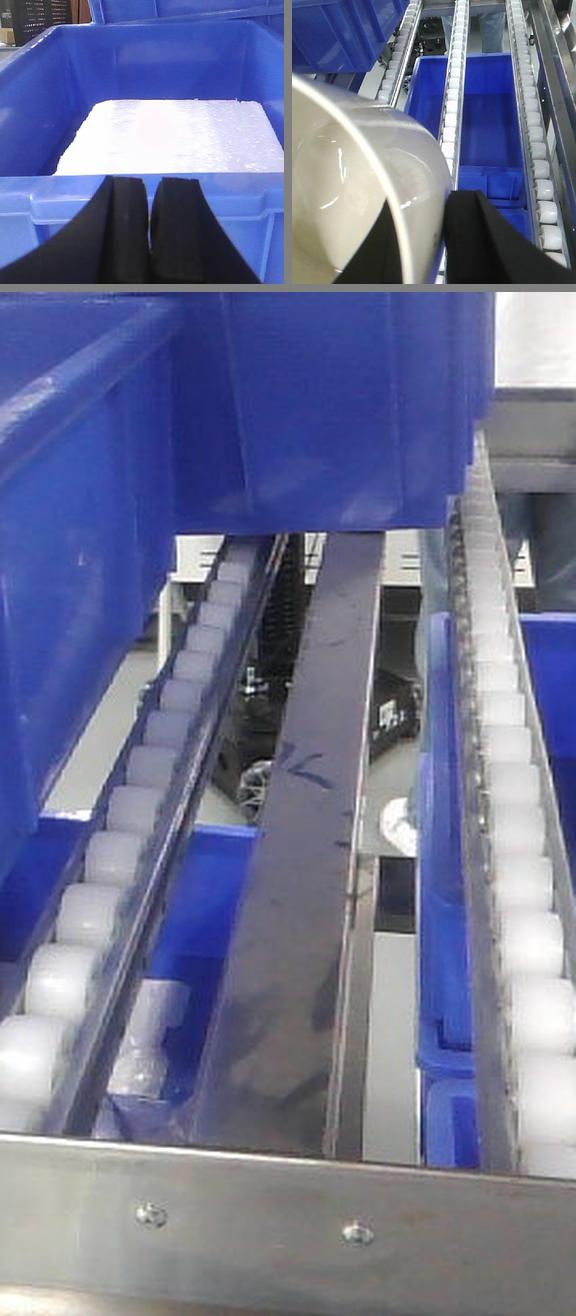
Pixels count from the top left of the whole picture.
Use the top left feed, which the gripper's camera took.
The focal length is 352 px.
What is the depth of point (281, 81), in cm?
42.6
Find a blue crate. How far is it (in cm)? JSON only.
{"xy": [234, 201], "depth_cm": 17.6}
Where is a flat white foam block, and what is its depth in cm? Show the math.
Location: (173, 136)
Edges: (74, 137), (276, 135)
Size in the image = sqrt((276 - 74)^2 + (137 - 135)^2) = 202 px
True size: about 23.8 cm
Depth = focal length * true size / size in the image = 352 * 23.8 / 202 = 41.5 cm
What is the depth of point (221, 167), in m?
0.356
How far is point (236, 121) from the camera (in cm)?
44.6
